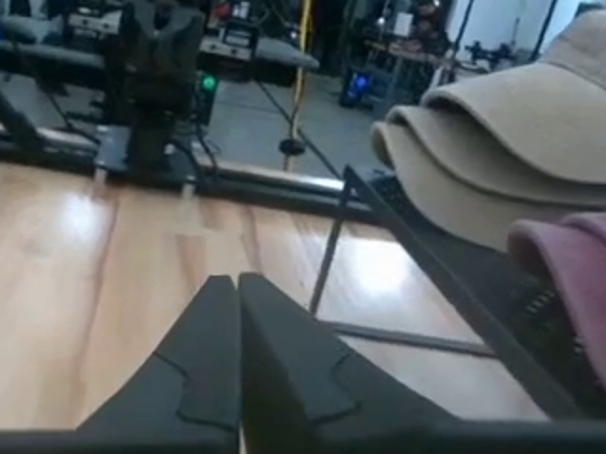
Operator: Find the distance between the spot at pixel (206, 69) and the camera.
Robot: about 58.6 cm
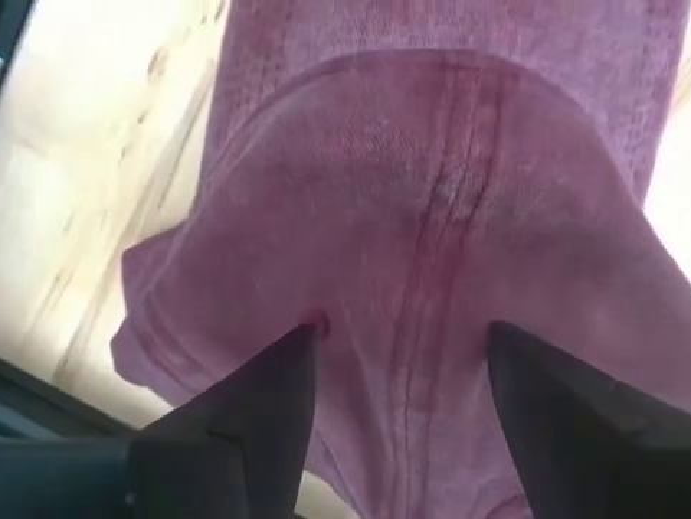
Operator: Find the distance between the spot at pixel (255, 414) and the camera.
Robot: about 6.3 cm
